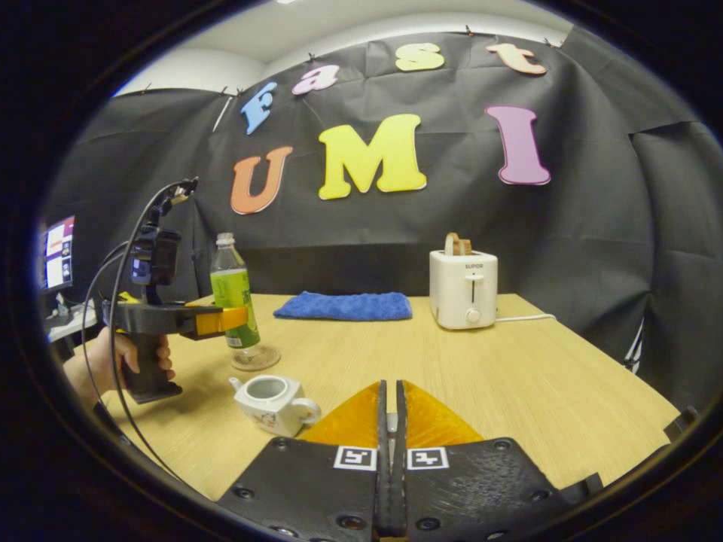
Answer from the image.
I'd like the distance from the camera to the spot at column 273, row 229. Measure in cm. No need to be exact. approximately 85 cm
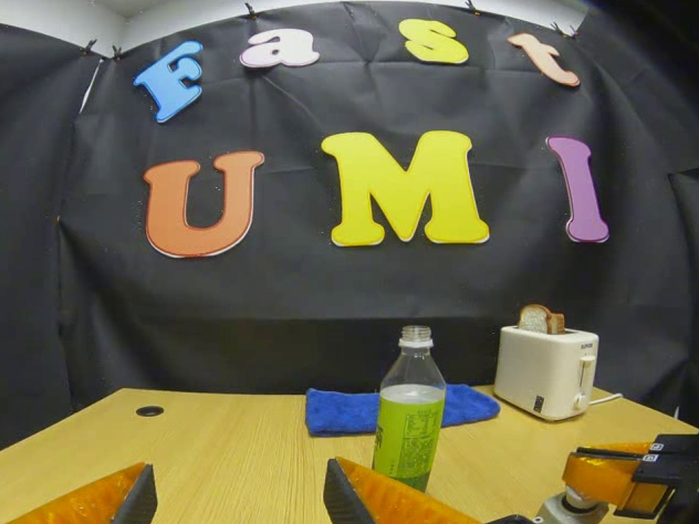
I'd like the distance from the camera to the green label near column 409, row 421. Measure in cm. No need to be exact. approximately 25 cm
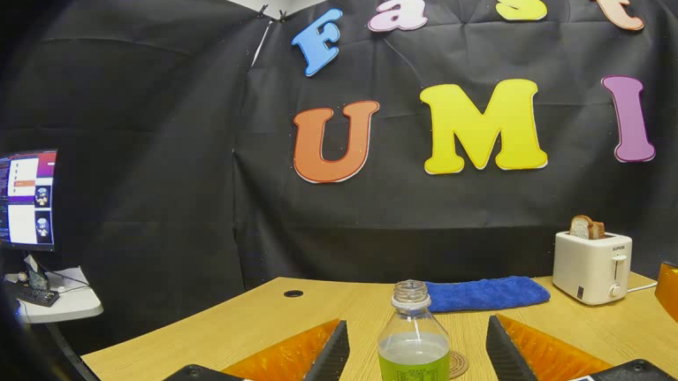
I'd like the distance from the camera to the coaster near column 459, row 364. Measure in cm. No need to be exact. approximately 27 cm
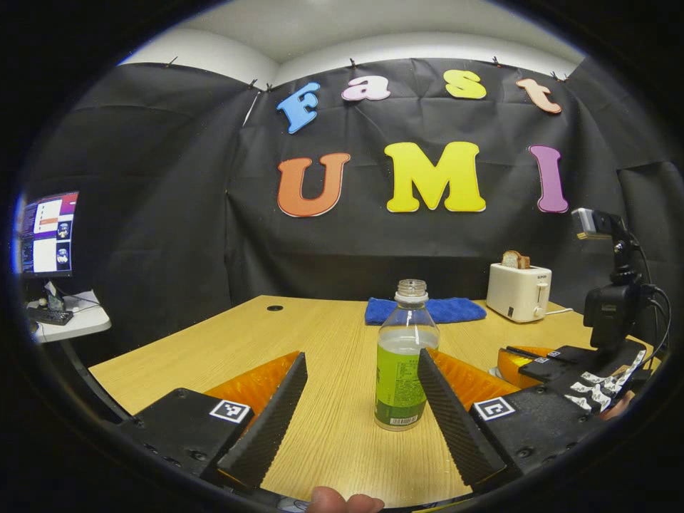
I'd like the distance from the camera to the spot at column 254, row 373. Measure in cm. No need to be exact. approximately 11 cm
